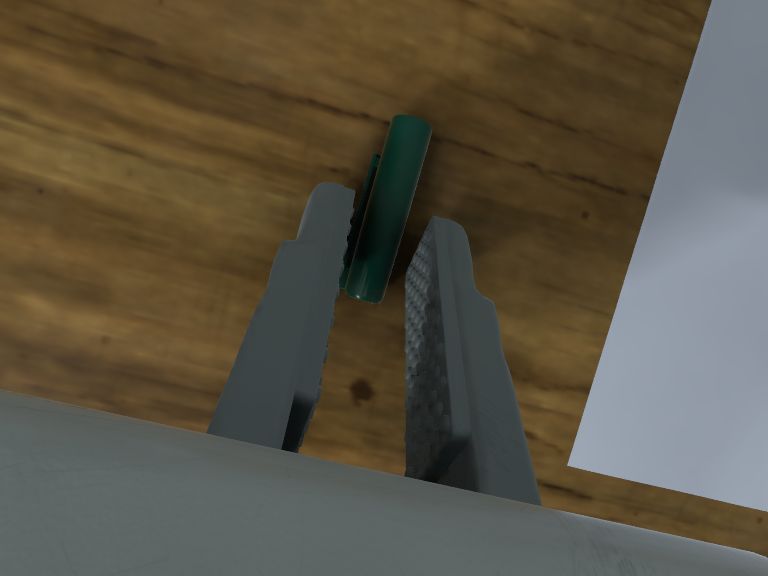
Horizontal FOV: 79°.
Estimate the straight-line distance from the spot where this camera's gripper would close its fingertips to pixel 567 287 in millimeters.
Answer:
64

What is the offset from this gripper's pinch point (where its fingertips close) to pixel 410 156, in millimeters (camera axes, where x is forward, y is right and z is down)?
(-18, 7, -11)

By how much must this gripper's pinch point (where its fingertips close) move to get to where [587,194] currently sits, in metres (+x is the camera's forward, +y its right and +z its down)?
(0.004, 0.065, -0.005)

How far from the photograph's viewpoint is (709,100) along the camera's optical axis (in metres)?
0.152

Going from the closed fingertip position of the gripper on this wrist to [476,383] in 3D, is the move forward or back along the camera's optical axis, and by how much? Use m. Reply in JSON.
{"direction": "back", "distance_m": 0.063}

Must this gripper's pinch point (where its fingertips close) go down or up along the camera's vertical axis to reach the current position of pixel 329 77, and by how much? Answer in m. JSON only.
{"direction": "up", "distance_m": 0.036}

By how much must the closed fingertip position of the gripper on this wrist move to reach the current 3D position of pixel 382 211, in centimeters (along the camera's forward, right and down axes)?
(-1.8, 0.0, 0.3)

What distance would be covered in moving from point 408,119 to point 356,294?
4.9 cm

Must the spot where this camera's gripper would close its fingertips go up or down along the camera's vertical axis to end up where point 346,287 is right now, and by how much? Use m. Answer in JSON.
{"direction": "down", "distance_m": 0.024}

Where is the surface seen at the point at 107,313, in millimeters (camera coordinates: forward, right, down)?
(129, -77, 7)

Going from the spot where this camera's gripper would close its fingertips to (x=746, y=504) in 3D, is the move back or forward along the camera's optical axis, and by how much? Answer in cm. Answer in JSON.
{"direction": "forward", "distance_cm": 2.3}

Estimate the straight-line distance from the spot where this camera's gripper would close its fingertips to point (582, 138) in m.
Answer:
0.066

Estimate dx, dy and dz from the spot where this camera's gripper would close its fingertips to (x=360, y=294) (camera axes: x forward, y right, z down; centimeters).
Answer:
(-1.6, -0.6, 2.6)

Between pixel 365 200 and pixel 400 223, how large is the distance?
13mm

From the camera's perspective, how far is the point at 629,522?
0.160m

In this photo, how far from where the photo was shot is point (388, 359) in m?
0.142

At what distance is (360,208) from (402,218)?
0.044ft

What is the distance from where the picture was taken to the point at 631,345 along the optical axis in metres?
0.155

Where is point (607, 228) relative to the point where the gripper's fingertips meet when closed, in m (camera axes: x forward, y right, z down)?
(0.006, 0.072, 0.005)

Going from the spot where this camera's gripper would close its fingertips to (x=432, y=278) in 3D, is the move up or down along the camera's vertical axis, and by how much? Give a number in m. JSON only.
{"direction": "down", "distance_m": 0.022}
